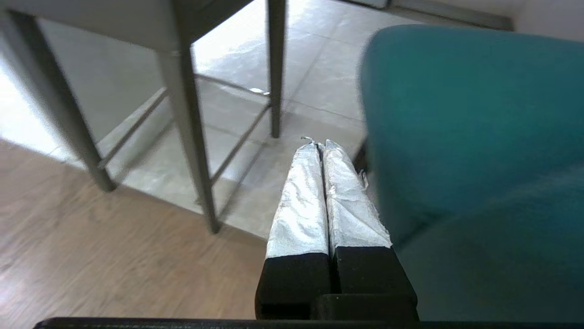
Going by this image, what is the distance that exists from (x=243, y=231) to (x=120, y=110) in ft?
2.08

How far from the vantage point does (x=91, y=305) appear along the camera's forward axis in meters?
0.69

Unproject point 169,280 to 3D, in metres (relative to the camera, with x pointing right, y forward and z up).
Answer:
(-0.313, 0.745, -0.279)

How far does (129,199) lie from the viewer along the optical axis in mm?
871

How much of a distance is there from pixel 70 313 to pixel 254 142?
27.18 inches

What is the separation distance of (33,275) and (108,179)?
0.929 feet

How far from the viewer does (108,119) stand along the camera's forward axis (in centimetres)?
100.5

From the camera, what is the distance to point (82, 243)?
2.558 feet

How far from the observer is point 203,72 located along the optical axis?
4.310ft

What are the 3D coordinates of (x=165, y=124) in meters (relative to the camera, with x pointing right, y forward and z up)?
(-0.465, 1.076, 0.160)

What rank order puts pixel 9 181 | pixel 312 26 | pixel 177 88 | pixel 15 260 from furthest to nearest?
1. pixel 312 26
2. pixel 9 181
3. pixel 15 260
4. pixel 177 88

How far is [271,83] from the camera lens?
0.89 m

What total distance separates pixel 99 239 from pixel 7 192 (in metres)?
0.33

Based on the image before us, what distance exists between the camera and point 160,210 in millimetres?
862

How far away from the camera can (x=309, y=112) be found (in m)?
1.21

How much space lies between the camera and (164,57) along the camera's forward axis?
433 millimetres

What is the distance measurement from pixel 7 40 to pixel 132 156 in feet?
1.59

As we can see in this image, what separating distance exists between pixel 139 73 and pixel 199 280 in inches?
30.47

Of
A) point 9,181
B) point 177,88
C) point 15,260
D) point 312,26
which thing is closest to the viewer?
point 177,88

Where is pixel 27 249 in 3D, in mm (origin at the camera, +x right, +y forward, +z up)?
(-685, 756, -205)

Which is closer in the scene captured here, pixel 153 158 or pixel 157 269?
pixel 157 269

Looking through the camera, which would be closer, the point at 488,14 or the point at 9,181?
the point at 9,181
